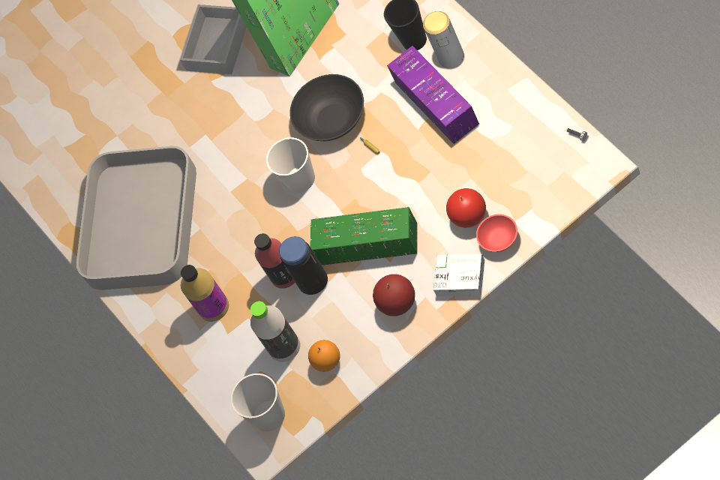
Q1. So how far away from us is the jar at pixel (303, 265) in this picture in m?
A1. About 4.3 metres.

Q2. Estimate the distance from the camera to the tray at pixel (136, 218). Give it in m.
A2. Estimated at 4.6 metres.

Q3. How much larger is the depth of the spot at pixel (34, 280) than that of the can at pixel (443, 39) in m?
A3. 1.0 metres behind.

